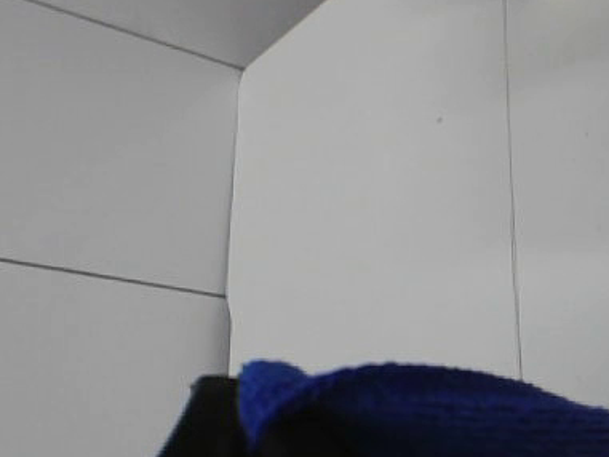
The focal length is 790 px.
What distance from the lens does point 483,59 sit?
838mm

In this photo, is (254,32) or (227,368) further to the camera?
(254,32)

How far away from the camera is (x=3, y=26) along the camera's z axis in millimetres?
1105

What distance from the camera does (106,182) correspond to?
3.729 ft

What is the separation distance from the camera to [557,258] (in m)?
0.726

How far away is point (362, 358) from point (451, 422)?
830 millimetres

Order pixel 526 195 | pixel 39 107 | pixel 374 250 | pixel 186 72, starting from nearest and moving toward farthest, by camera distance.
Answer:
pixel 526 195 < pixel 374 250 < pixel 39 107 < pixel 186 72

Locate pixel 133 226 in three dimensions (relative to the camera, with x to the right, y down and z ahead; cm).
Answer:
(-25.2, -0.4, 114.6)

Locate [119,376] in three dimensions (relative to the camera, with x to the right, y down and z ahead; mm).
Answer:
(-259, 207, 1089)

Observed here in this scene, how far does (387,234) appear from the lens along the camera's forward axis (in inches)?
36.55

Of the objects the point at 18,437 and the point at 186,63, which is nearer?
the point at 18,437

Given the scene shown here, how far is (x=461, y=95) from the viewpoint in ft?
2.815

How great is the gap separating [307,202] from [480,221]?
324 mm

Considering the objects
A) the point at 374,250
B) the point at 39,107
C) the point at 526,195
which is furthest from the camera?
the point at 39,107

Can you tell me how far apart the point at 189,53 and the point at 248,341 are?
0.472 m

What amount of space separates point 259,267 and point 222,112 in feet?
0.904

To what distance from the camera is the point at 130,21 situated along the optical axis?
3.982 ft

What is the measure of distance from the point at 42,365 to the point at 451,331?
0.548 metres

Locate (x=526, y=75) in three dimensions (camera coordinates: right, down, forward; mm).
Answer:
(215, -149, 792)

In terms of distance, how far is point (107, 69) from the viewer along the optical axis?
117.7 centimetres

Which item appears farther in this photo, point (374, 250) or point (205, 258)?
point (205, 258)

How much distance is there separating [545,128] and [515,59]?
0.090 m

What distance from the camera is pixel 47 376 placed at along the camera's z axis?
103.5 centimetres
